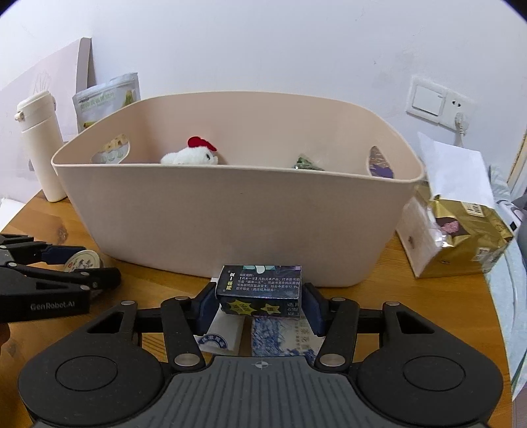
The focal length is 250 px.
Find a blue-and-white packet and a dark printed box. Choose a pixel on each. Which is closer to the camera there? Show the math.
Blue-and-white packet: pixel (280, 336), depth ≈ 15.0 cm
Dark printed box: pixel (262, 289), depth ≈ 11.8 cm
Comparison: 11.8 < 15.0
Answer: dark printed box
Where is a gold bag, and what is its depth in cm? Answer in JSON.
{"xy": [461, 236], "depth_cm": 16.9}
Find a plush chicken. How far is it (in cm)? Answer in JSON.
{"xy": [194, 154], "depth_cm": 27.8}
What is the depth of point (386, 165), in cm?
19.8
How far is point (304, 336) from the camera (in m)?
0.149
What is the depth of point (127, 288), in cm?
19.4
